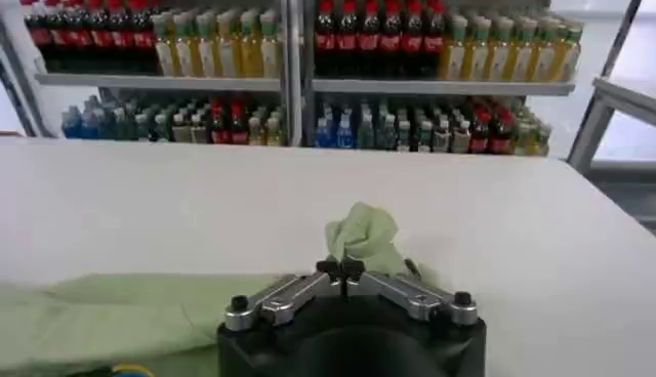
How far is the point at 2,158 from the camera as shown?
486 millimetres

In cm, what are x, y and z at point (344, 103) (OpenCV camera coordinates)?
(5.2, -37.6, 140.0)

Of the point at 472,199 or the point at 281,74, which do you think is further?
the point at 281,74

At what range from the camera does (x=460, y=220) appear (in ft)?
1.238

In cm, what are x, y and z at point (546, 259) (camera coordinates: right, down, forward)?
(20.8, 6.2, 32.6)

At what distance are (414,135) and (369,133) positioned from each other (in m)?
0.172

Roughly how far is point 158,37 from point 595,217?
4.212ft

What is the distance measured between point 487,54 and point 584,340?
3.524 feet

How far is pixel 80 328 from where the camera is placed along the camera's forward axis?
0.802ft

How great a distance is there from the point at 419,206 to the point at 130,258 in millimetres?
307

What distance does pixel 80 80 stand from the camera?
46.21 inches

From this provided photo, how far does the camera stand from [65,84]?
1.194 metres

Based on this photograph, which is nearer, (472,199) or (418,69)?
(472,199)

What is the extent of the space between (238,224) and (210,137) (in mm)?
1038

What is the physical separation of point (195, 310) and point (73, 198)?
10.43 inches

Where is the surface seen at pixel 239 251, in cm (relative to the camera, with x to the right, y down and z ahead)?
(-9.0, 5.4, 32.8)

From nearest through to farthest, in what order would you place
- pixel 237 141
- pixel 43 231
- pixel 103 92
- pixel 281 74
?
pixel 43 231 < pixel 281 74 < pixel 237 141 < pixel 103 92

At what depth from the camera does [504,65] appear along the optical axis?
3.676 ft

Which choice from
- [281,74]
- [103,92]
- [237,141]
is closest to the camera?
[281,74]

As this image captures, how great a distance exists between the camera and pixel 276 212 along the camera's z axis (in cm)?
38.4

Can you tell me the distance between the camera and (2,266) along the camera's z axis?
30.3cm

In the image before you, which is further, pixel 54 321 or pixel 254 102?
pixel 254 102

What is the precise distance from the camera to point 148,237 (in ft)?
1.122
